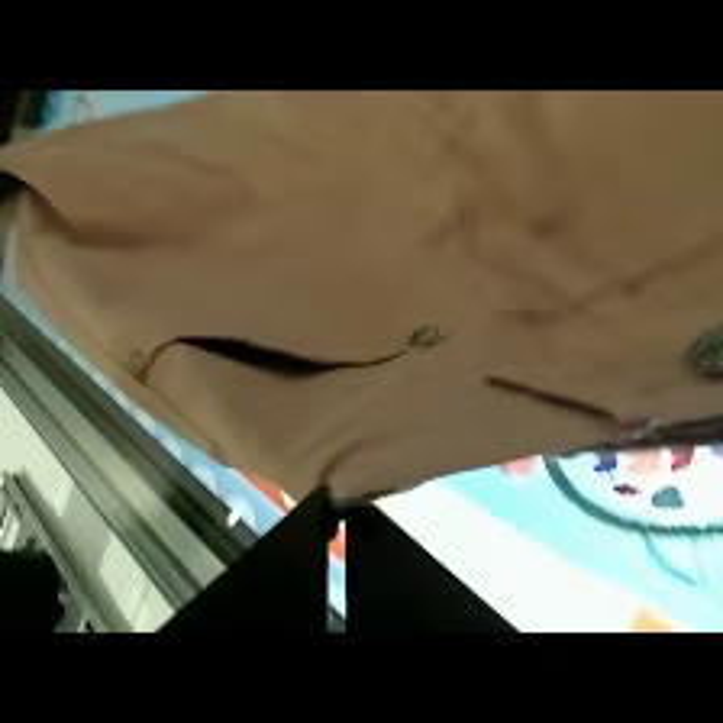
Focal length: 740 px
1. How far does the spot at pixel (169, 534) lie from the point of view of this shot?
The spot at pixel (169, 534) sits about 57.9 centimetres away.
2. What is the Euclidean distance between the spot at pixel (301, 534) and the spot at pixel (72, 411)?
I get 66.5 centimetres.
3. how far away is the spot at pixel (288, 527) from the camera in this shot
It's about 13.8 centimetres away.
4. camera to the spot at pixel (246, 566) distance pls
Close to 12.3 centimetres.
